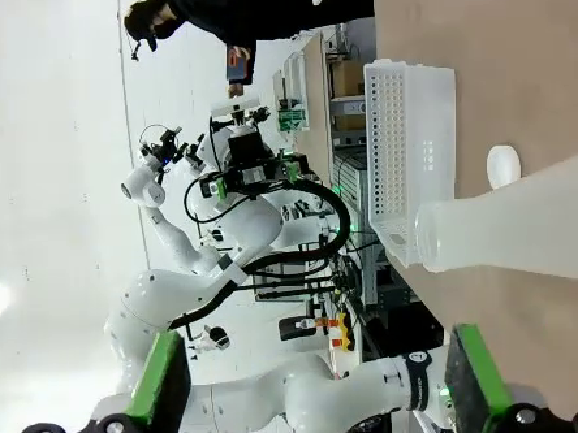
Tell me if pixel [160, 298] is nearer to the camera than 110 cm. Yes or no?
Yes
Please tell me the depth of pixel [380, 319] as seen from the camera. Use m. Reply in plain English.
From the viewpoint of this photo, pixel [380, 319] is 2.690 m away.
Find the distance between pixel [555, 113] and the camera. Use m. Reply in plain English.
Seen from the camera, pixel [555, 113] lies at a depth of 0.380 m.
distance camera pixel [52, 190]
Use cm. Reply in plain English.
In camera coordinates, pixel [52, 190] has a depth of 396.6 cm.
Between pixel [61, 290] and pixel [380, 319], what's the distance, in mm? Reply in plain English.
Pixel [61, 290] and pixel [380, 319] are 3203 mm apart.
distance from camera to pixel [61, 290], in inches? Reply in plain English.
The depth of pixel [61, 290] is 167.5 in.
